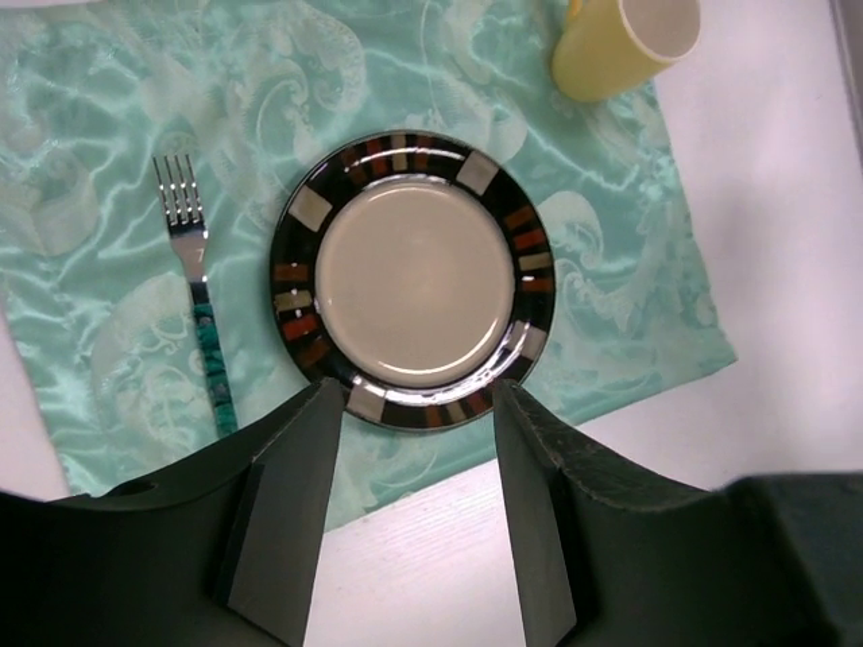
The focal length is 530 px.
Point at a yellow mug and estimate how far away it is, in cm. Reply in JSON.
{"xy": [618, 43], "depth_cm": 38.3}
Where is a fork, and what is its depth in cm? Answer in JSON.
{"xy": [181, 198], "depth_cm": 35.0}
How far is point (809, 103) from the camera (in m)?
0.583
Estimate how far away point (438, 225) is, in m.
0.410
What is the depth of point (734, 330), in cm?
53.1
